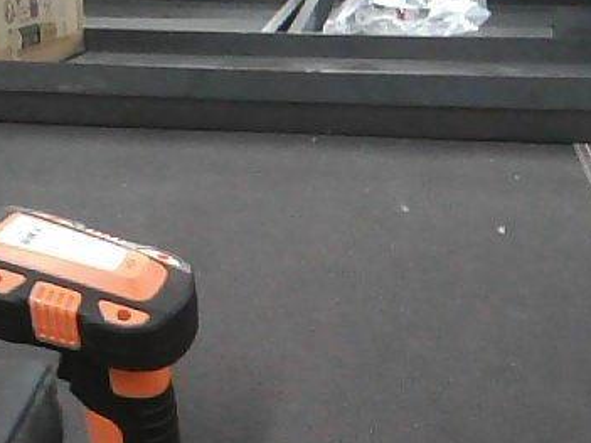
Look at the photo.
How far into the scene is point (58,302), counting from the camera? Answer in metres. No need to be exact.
~0.36 metres
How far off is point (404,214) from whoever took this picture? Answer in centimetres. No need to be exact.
~79 centimetres
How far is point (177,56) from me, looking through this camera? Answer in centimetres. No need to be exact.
~123 centimetres
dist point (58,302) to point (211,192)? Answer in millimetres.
~478 millimetres
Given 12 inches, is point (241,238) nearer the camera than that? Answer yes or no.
No
